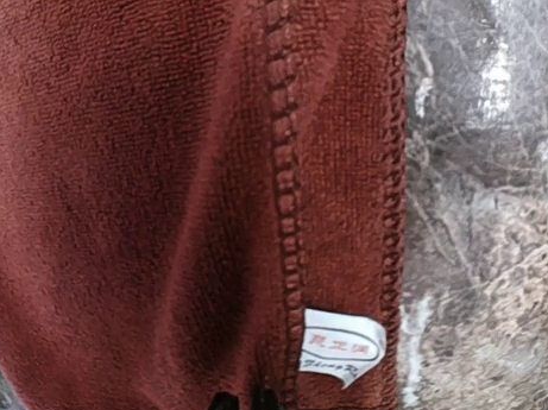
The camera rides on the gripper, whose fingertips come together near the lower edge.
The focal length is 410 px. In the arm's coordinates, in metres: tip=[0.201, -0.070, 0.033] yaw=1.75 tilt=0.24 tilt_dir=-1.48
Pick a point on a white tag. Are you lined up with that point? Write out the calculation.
White tag: pixel (342, 346)
Going straight down, the gripper lands at: (254, 377)
Error right in the image ≈ 0.023 m
Error up in the image ≈ 0.010 m
Image right, in the arm's axes = (cos(yaw), sin(yaw)) = (cos(1.75), sin(1.75)) = (-0.178, 0.984)
Image up, in the arm's axes = (-sin(yaw), cos(yaw)) = (-0.984, -0.178)
Move = error right · image right + error up · image up = 0.023 · (-0.178, 0.984) + 0.010 · (-0.984, -0.178) = (-0.014, 0.021) m
Goal = tip + move = (0.201, -0.070) + (-0.014, 0.021) = (0.187, -0.049) m
Length of the move = √((-0.014)² + 0.021²) = 0.025 m
Lined up (within 0.02 m)? 0.025 ≥ 0.02, so no
